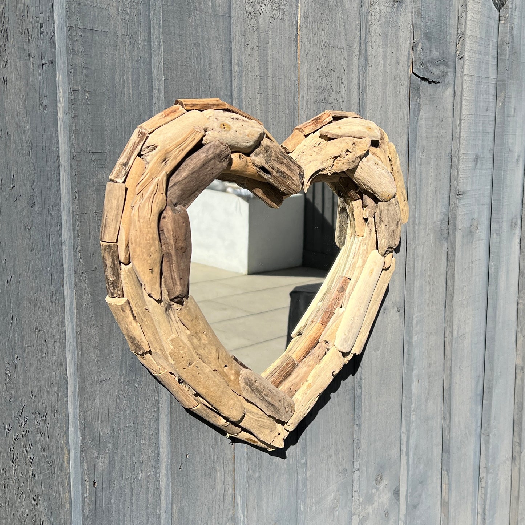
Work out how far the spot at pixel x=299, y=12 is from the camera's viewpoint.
4.6 ft

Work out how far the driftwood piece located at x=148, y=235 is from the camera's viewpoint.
3.8 ft

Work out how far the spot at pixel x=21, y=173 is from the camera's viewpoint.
3.7 ft

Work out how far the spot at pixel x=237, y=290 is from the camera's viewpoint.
4.3 ft

